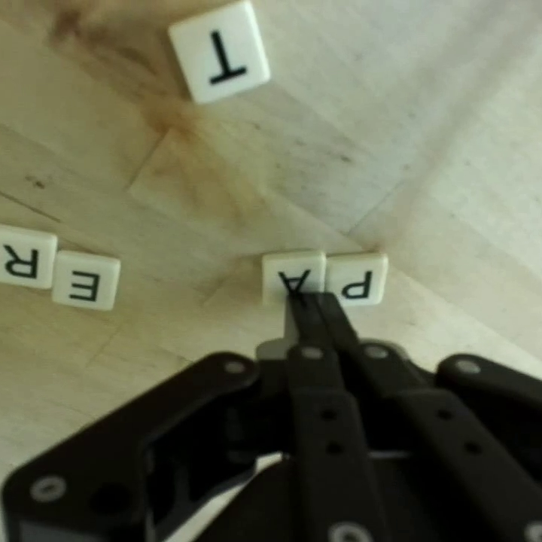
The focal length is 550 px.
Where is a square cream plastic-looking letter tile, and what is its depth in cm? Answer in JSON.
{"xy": [293, 269], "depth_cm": 16.6}
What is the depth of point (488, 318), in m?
0.19
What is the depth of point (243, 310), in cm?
18.0
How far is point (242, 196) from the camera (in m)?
0.15
